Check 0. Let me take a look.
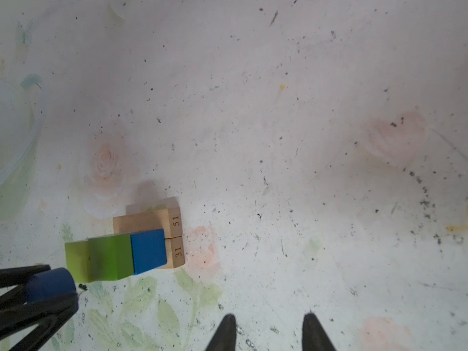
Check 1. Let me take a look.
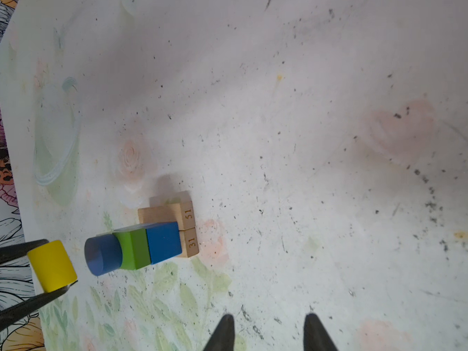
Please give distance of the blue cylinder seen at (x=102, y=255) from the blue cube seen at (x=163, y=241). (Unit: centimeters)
~4.5 centimeters

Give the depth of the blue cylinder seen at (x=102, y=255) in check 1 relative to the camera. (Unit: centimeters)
~18.5 centimeters

